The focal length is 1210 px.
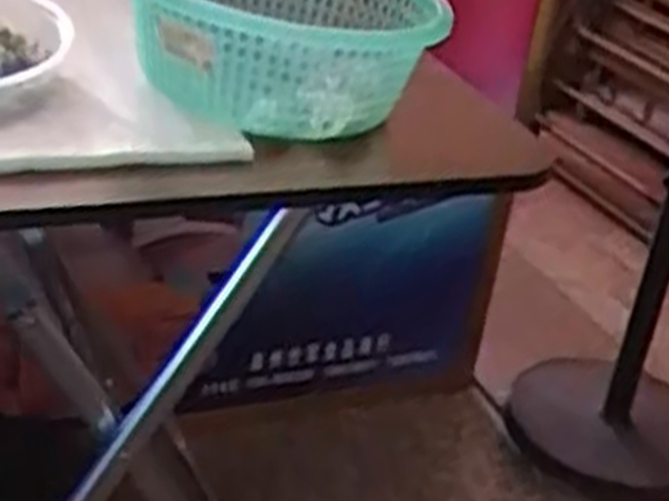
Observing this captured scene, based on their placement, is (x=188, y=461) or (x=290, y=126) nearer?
(x=290, y=126)

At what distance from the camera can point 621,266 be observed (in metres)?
2.31

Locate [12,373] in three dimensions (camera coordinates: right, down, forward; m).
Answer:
(-0.370, 0.141, 1.387)

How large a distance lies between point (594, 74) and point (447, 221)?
109.7 cm

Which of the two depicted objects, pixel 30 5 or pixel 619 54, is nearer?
pixel 30 5

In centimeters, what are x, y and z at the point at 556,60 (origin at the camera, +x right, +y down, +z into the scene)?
(44.4, -38.1, 244.0)

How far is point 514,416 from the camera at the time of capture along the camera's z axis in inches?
67.78

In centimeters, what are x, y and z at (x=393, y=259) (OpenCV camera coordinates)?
(7.6, 1.2, 157.0)

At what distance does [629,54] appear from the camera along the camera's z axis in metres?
2.50

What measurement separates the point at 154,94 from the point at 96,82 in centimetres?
5.3

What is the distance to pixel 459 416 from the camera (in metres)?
1.73

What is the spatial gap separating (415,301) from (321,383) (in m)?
0.17

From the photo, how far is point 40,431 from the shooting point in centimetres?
147.7

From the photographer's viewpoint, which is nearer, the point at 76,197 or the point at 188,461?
the point at 76,197

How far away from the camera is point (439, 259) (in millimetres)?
1605

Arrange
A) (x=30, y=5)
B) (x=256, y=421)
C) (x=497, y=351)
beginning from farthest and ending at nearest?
(x=497, y=351), (x=256, y=421), (x=30, y=5)

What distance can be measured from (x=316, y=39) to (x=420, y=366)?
40.32 inches

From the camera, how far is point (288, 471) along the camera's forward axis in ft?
5.31

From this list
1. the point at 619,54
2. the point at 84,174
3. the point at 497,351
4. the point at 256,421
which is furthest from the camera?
the point at 619,54

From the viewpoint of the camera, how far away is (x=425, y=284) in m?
1.63

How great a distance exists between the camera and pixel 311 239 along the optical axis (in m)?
1.49

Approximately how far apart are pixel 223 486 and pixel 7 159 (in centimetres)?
91.3

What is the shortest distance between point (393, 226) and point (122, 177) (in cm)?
78.9
